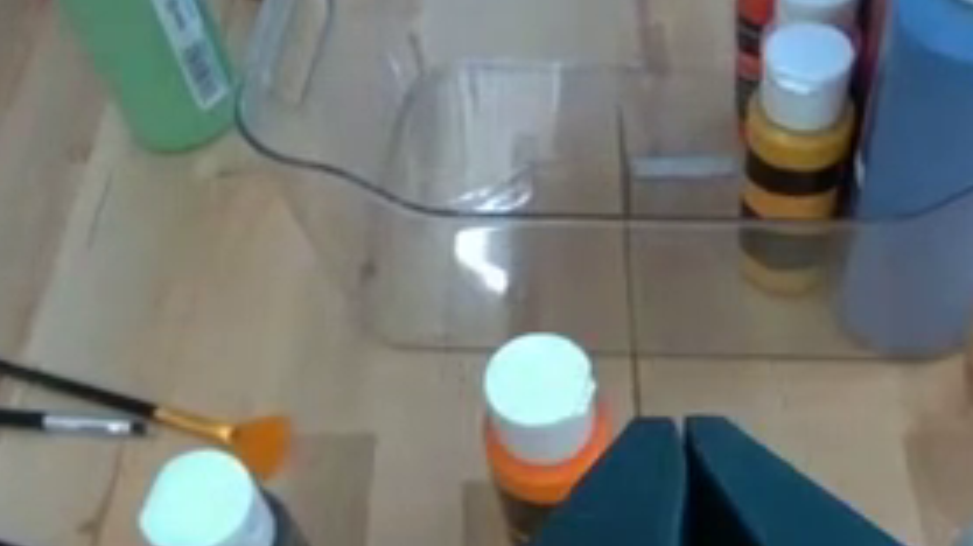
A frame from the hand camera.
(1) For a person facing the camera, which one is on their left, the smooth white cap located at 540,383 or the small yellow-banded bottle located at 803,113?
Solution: the small yellow-banded bottle
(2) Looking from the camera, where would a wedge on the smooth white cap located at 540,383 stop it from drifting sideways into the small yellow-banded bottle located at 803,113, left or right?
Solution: right
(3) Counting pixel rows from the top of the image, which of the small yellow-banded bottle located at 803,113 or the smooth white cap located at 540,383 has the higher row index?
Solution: the smooth white cap
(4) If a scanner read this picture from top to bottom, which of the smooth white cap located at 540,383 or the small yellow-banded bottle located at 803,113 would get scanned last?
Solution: the smooth white cap
